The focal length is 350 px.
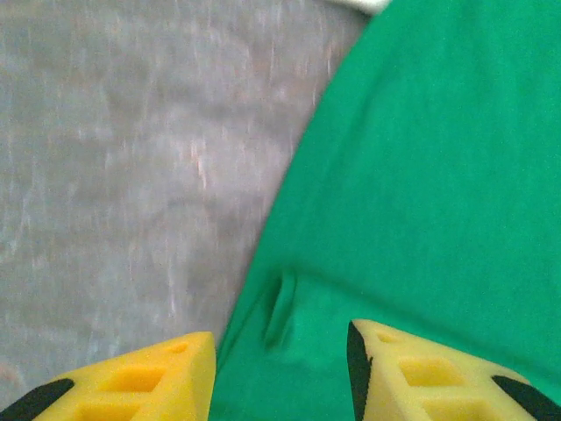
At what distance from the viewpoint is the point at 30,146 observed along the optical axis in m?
0.167

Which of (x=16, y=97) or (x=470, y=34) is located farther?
(x=470, y=34)

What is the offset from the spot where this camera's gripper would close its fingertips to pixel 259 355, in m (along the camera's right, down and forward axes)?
(-0.009, 0.038, 0.080)

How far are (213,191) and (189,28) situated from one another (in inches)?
3.33

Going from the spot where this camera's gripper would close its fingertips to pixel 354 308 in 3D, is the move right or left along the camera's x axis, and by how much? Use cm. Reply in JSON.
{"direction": "right", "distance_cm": 4.0}

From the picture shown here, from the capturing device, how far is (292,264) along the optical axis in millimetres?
179

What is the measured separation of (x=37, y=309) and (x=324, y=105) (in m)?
0.177

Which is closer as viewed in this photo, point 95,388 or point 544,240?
point 95,388

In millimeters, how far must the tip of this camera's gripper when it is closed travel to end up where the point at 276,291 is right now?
79

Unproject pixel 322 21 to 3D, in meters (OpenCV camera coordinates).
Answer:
(0.025, -0.101, 0.183)

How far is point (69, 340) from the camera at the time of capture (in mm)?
169

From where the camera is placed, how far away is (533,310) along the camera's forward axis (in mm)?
191

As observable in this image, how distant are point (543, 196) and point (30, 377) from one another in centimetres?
28.6

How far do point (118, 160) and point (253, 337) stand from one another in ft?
0.366

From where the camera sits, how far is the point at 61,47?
0.169 metres

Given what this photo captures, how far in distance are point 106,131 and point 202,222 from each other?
6.6cm

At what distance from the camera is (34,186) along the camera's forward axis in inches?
6.58

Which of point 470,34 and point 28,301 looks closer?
point 28,301

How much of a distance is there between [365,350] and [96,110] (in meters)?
0.165

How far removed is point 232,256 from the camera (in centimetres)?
17.7

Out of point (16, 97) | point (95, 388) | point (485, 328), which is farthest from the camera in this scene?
point (485, 328)

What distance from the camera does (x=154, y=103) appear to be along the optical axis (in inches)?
6.83

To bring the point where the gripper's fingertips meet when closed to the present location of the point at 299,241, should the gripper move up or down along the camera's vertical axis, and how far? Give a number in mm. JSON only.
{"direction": "up", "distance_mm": 19}

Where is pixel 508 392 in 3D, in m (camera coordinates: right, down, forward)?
(0.039, 0.031, 0.058)

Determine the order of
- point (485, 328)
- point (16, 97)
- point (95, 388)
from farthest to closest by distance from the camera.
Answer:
1. point (485, 328)
2. point (16, 97)
3. point (95, 388)

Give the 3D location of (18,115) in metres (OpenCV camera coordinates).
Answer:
(-0.126, -0.047, 0.167)

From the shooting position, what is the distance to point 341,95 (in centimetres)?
18.3
